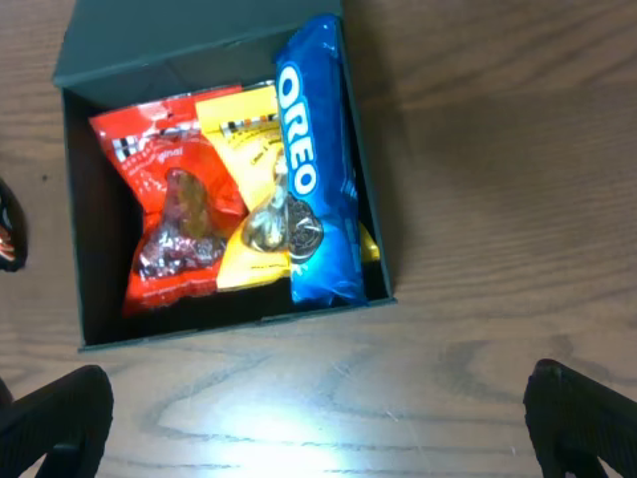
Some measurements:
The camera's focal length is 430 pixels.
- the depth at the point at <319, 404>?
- 318 millimeters
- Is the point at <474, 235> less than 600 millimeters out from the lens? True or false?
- True
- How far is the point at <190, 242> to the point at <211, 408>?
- 131 millimeters
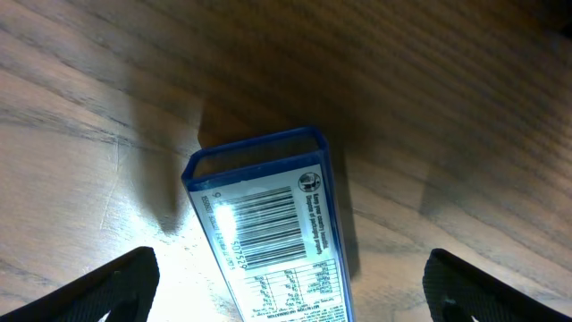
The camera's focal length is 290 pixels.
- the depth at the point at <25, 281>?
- 112 millimeters
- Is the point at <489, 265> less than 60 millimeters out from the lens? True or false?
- False
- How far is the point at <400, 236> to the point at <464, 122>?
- 49 millimeters
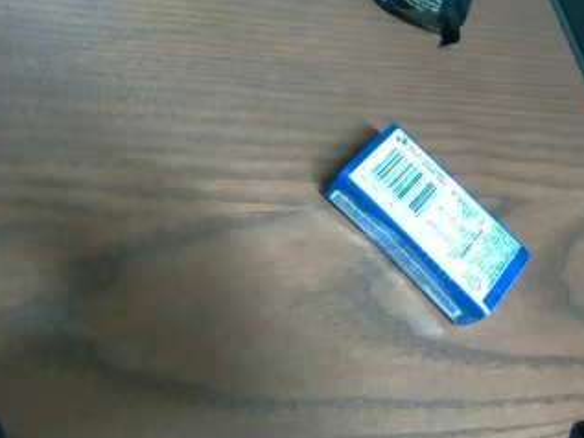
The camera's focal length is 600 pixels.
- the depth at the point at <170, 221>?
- 216 millimeters
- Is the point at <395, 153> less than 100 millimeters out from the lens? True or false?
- False
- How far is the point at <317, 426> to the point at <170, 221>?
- 89 millimeters
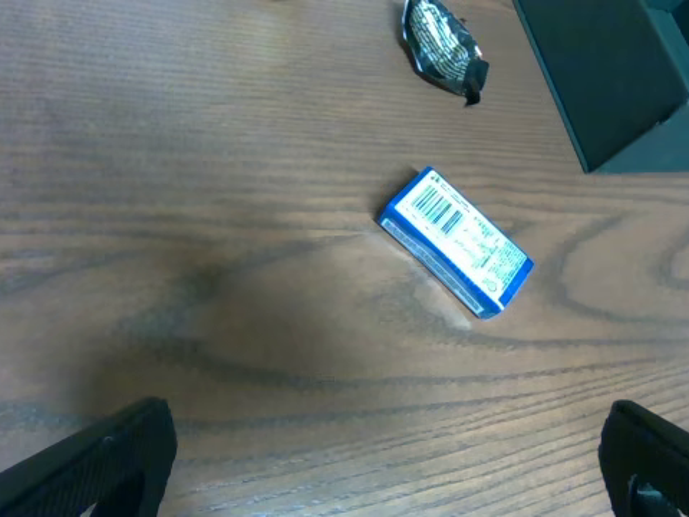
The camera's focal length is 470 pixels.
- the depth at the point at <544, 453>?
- 221 millimeters
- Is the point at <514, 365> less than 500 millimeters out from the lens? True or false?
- True
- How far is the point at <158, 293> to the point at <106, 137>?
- 79 millimeters
